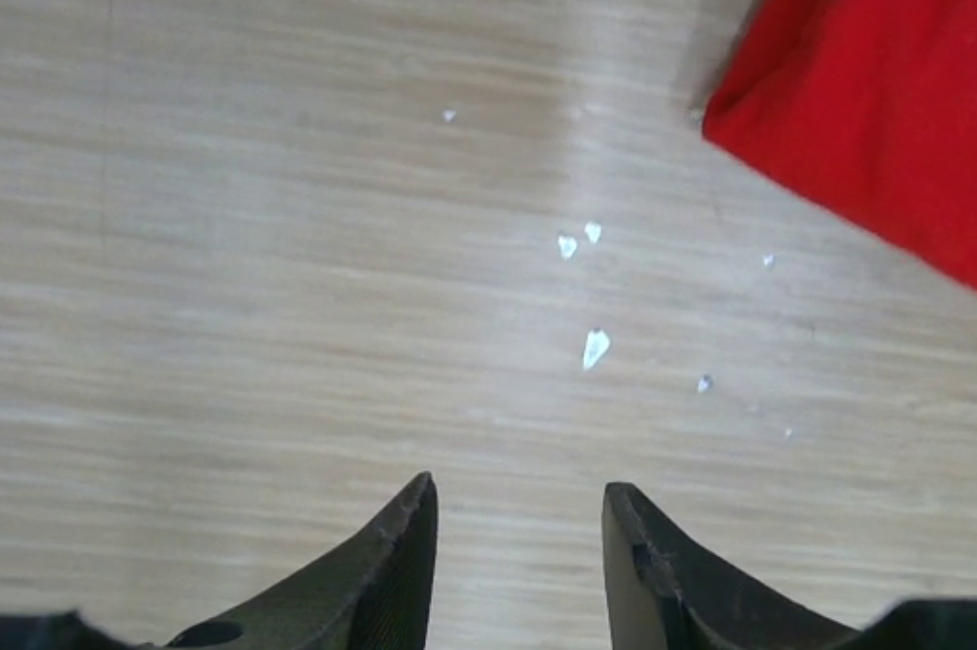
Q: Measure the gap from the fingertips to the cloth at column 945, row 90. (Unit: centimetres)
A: about 20.4 cm
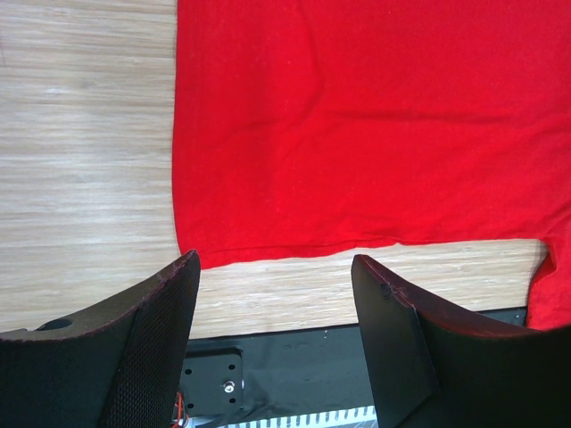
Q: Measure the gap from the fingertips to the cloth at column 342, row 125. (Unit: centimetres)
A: about 18.0 cm
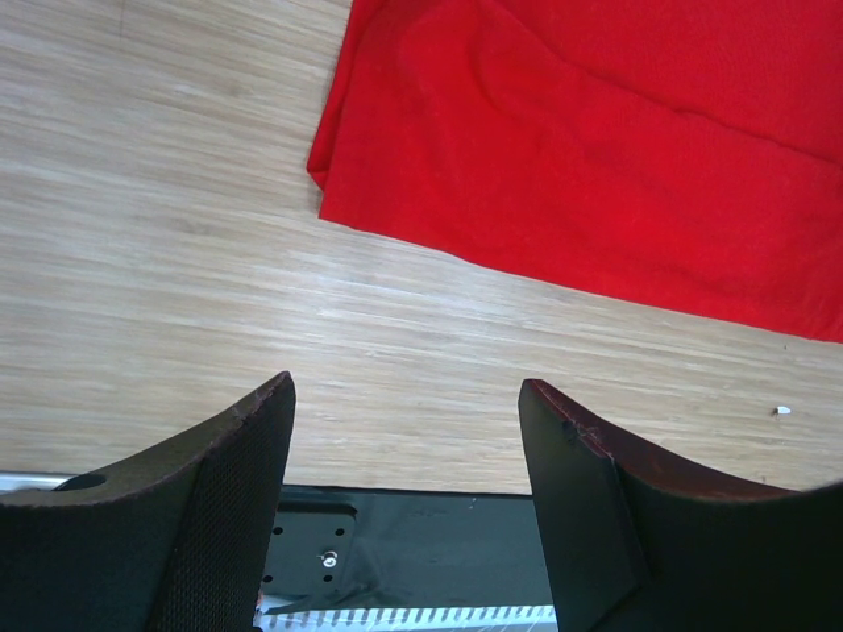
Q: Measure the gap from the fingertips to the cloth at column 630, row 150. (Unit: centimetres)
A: about 23.2 cm
